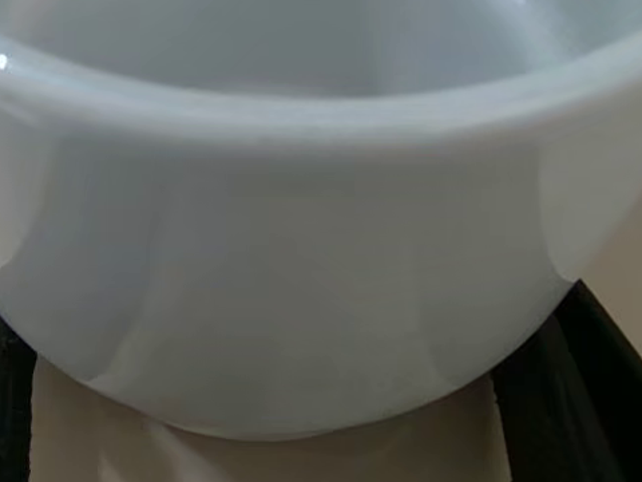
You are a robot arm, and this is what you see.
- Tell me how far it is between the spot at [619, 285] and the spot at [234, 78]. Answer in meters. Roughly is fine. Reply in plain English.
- Straight-line distance, the spot at [619, 285] to the spot at [234, 78]: 0.07 meters.
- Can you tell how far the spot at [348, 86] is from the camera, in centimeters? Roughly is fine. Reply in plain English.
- In this image, the depth of the spot at [348, 86] is roughly 14 centimeters.
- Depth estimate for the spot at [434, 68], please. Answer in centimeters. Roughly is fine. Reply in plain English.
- The spot at [434, 68] has a depth from the camera of 14 centimeters.
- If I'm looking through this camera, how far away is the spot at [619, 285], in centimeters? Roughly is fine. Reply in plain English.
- The spot at [619, 285] sits 14 centimeters from the camera.
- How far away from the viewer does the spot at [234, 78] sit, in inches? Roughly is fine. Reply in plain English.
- The spot at [234, 78] sits 5 inches from the camera.
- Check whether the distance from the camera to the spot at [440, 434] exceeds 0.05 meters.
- yes
